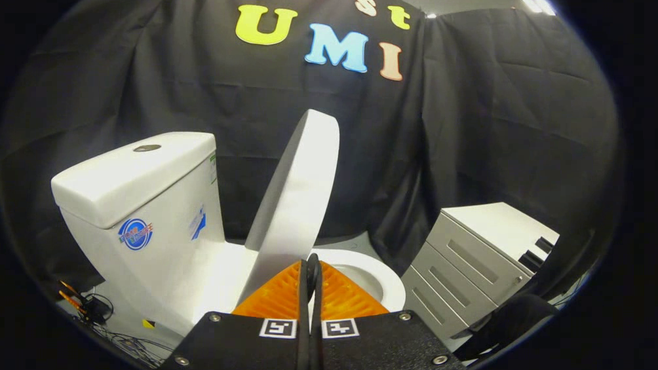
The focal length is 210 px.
Depth estimate for the surface at (x=346, y=95), please. Answer: 39.9 in
camera to the surface at (x=375, y=174) distance pls Answer: 48.4 in
Where along the depth axis is the cistern at (x=141, y=191), counting from the camera? Answer: 6.2 in
